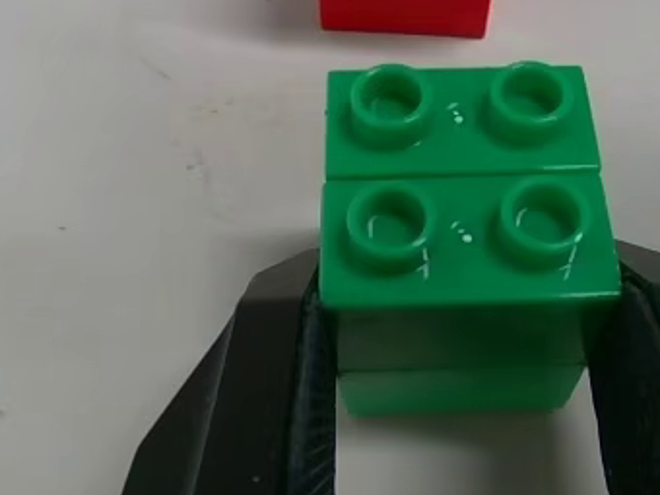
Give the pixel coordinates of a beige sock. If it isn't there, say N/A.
N/A
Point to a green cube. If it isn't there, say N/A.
464,239
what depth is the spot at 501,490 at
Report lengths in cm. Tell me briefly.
Roughly 9.3 cm from the viewpoint.
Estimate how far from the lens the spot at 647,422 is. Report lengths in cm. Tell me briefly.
Approximately 7.4 cm.
